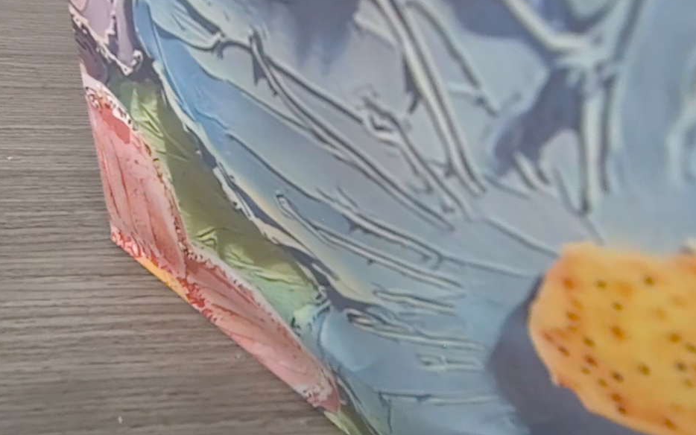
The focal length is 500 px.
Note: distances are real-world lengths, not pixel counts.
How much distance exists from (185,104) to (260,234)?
33 mm

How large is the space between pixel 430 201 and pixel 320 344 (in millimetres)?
63

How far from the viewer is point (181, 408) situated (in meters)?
0.159

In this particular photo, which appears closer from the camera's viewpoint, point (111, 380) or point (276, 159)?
point (276, 159)

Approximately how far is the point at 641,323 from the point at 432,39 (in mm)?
46

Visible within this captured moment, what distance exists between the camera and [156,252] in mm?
167

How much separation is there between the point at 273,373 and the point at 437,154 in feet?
0.397

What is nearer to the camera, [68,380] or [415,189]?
[415,189]

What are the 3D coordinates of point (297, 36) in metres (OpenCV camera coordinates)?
(-0.008, -0.026, 0.077)

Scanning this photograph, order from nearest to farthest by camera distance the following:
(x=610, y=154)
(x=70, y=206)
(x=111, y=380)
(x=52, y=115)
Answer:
(x=610, y=154), (x=111, y=380), (x=70, y=206), (x=52, y=115)

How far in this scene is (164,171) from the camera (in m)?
0.128

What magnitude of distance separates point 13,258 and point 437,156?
172 millimetres

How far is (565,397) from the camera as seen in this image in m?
0.094

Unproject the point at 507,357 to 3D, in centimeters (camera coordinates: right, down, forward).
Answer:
(2.7, 2.3, 9.6)

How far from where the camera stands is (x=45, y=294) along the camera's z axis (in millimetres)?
167

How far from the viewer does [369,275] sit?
0.101 meters

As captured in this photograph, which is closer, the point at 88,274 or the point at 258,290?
the point at 258,290

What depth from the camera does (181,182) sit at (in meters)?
0.125

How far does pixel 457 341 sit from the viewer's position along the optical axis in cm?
10.0

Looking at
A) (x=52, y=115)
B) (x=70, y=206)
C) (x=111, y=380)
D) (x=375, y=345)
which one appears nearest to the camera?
(x=375, y=345)

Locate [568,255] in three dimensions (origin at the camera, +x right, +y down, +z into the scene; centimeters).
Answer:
(2.9, 0.5, 7.6)

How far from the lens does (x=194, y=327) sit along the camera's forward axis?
0.580 feet

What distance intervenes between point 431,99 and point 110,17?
7.8 cm
